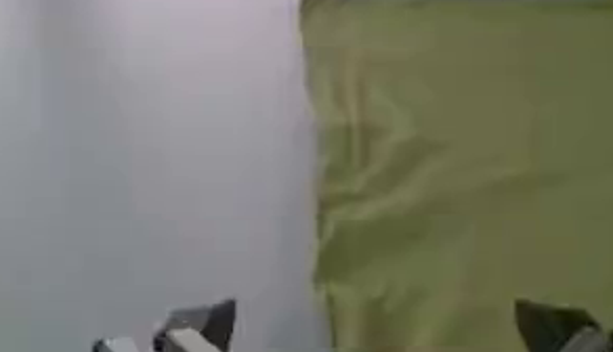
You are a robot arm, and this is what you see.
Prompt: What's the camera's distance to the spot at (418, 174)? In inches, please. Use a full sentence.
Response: The spot at (418, 174) is at a depth of 13.4 in.

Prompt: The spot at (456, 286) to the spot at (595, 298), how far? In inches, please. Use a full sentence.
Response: The real-world distance between the spot at (456, 286) and the spot at (595, 298) is approximately 2.1 in.

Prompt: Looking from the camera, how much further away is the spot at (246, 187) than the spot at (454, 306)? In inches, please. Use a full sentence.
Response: Measured from the camera, the spot at (246, 187) sits behind the spot at (454, 306) by 3.1 in.

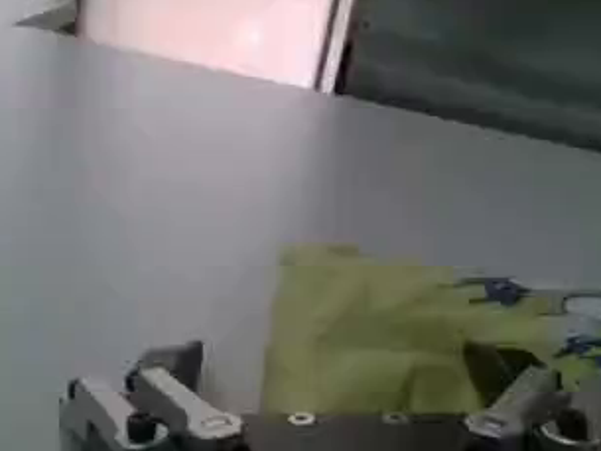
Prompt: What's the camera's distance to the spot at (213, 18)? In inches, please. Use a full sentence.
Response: The spot at (213, 18) is at a depth of 67.0 in.

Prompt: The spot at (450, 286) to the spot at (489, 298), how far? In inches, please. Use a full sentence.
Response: The real-world distance between the spot at (450, 286) and the spot at (489, 298) is approximately 0.7 in.

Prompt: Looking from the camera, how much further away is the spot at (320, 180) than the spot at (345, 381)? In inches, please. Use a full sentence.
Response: Measured from the camera, the spot at (320, 180) sits behind the spot at (345, 381) by 7.4 in.

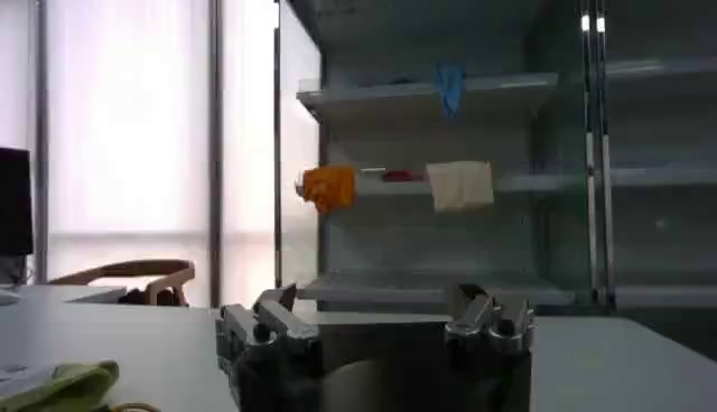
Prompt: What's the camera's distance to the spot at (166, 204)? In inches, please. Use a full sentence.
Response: The spot at (166, 204) is at a depth of 83.6 in.

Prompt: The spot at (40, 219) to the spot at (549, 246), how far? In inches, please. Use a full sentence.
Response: The real-world distance between the spot at (40, 219) and the spot at (549, 246) is approximately 112.4 in.

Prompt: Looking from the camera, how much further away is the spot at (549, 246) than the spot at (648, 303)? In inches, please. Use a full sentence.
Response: Measured from the camera, the spot at (549, 246) sits behind the spot at (648, 303) by 11.2 in.

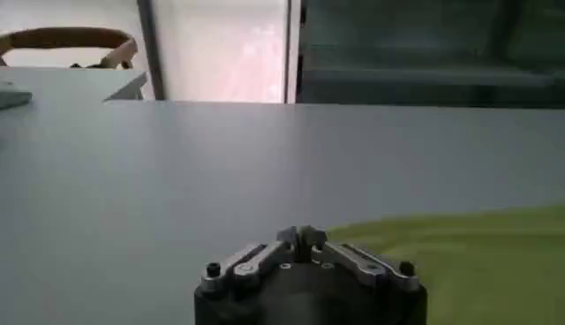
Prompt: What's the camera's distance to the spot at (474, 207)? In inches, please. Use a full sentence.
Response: The spot at (474, 207) is at a depth of 10.4 in.

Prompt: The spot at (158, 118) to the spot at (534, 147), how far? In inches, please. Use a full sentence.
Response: The real-world distance between the spot at (158, 118) and the spot at (534, 147) is approximately 20.1 in.

